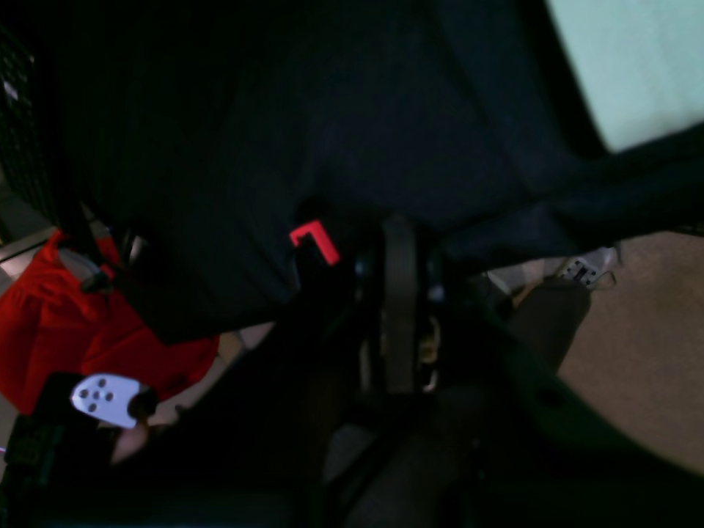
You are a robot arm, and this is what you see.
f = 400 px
[request] From this vantage point, how far off is the spot at x=205, y=302 (centimetres)? Digits only.
[reply] 52.2
[request] From this vantage point, how far off is the spot at x=614, y=325 (centimetres)? Digits only.
[reply] 89.7
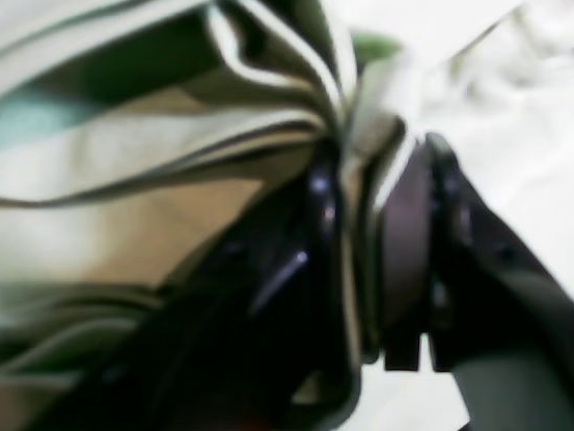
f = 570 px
[request] From this vantage point, how far off is the spot at x=151, y=246 (centimetres)? Digits only.
[reply] 14.1
[request] From this vantage point, how far off is the spot at x=522, y=206 (centimetres)? Digits only.
[reply] 19.8
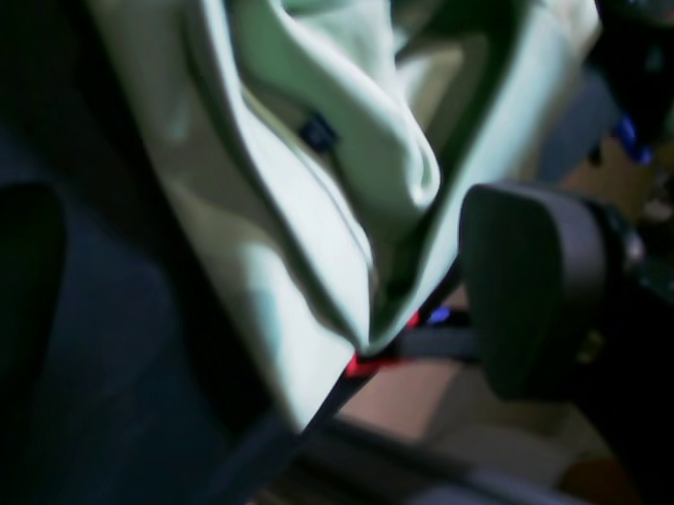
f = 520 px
[request] From this vantage point, how far off is the spot at x=264, y=29 (centimetres)? Digits only.
[reply] 14.3
[request] From this vantage point, how far off is the spot at x=254, y=459 (centimetres)? Digits only.
[reply] 19.7
